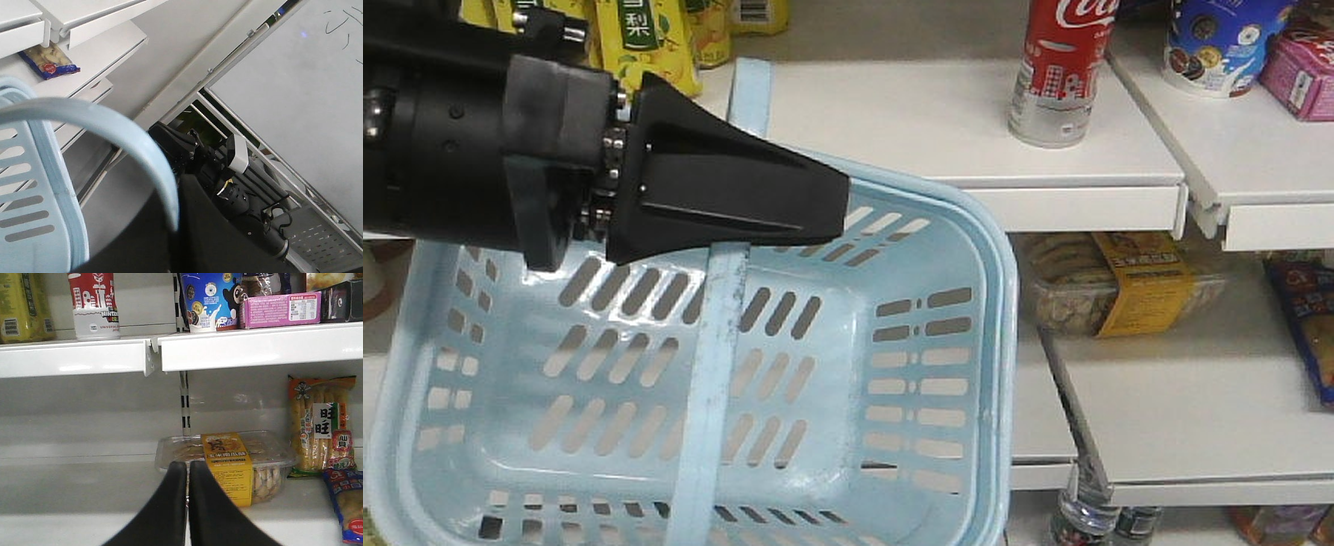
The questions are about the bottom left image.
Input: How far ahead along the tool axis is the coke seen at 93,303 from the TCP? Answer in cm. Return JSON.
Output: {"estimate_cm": 25.4}
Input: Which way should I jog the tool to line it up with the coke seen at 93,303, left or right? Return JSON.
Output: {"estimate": "left"}
